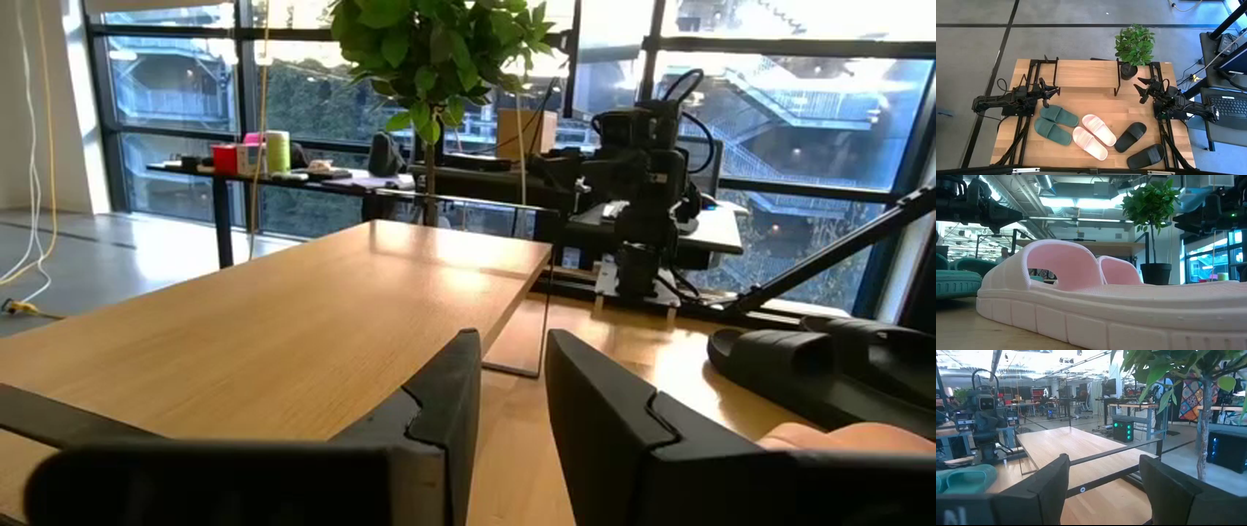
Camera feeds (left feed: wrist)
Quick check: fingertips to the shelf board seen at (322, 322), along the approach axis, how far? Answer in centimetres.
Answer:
13.1 centimetres
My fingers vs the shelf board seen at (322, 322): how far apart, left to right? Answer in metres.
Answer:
0.091 metres to the left
